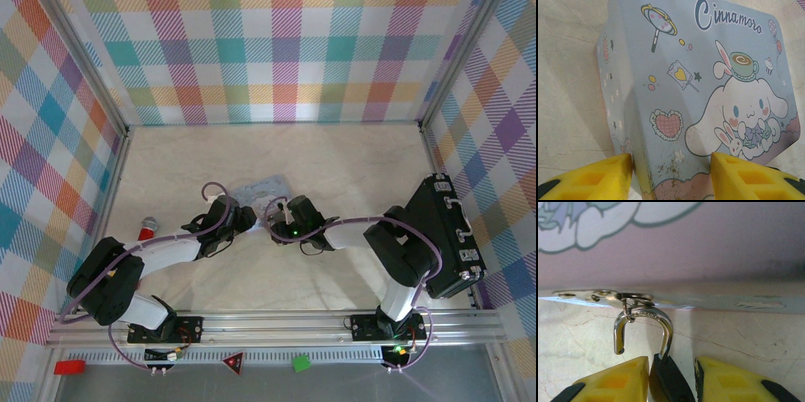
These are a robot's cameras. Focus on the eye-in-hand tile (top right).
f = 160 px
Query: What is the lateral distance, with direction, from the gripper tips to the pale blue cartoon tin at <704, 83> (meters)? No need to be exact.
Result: 0.02 meters right
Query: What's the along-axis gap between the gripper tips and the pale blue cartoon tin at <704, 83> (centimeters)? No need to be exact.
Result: approximately 3 centimeters
